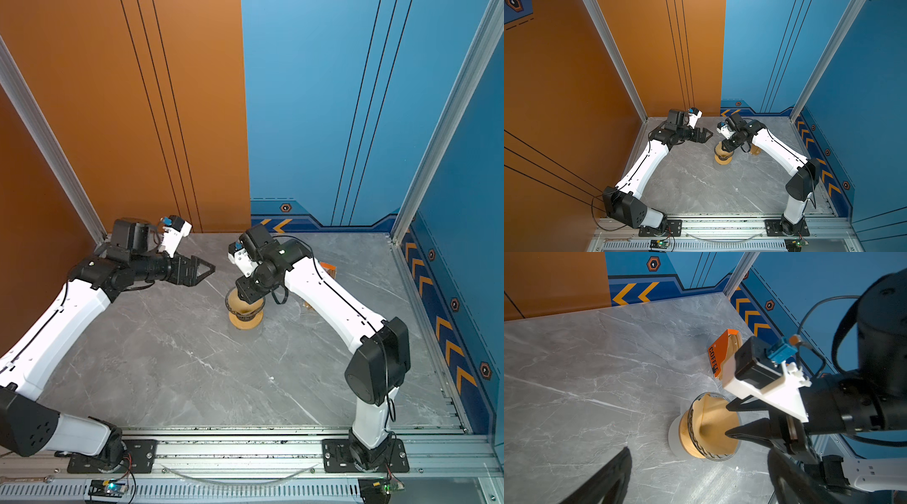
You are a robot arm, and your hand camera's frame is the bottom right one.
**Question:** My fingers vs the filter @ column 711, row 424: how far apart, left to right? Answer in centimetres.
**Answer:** 2.6cm to the right

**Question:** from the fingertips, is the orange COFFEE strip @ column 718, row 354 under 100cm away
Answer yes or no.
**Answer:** yes

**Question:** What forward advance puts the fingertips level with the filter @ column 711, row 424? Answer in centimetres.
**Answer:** ~15.6cm

